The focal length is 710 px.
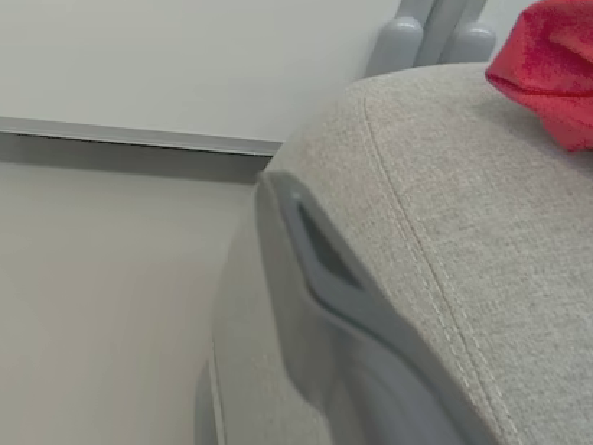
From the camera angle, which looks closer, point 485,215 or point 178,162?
point 485,215

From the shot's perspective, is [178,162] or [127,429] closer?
[127,429]

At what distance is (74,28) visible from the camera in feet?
2.094

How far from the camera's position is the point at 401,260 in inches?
12.95

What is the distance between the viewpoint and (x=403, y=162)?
0.366 meters

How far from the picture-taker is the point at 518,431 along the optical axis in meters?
0.270

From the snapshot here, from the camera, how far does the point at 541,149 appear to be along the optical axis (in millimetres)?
361

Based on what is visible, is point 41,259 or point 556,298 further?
point 41,259

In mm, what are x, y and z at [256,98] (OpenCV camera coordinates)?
(-40, -125, 737)

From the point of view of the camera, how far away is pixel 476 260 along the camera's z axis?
1.043 feet

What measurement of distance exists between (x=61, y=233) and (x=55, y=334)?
0.124 metres

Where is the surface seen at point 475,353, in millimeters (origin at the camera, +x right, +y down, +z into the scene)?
(62, 46, 292)

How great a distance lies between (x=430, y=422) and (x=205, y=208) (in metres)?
0.717

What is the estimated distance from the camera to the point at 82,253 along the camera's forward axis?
0.692 m

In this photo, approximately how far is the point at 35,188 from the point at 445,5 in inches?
17.73

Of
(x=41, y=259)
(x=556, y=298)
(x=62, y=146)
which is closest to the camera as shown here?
(x=556, y=298)

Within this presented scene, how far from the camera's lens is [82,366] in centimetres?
60.6

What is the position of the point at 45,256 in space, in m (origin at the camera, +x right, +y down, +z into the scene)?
(-0.244, 0.038, 0.678)

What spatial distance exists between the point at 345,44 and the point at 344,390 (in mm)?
658

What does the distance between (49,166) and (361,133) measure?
0.484 m

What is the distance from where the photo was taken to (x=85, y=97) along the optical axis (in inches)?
27.43

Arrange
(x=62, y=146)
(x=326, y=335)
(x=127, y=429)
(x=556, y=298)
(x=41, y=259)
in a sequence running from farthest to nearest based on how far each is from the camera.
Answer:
(x=62, y=146) > (x=41, y=259) > (x=127, y=429) > (x=556, y=298) > (x=326, y=335)

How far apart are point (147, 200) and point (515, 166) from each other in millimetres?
490
